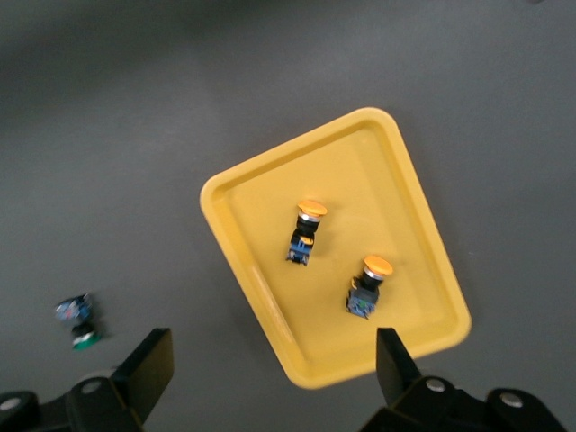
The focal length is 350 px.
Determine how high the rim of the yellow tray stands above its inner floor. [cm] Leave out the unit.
3.1
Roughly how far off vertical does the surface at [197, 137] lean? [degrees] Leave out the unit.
90
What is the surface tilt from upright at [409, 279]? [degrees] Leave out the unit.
90
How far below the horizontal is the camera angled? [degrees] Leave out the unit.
75
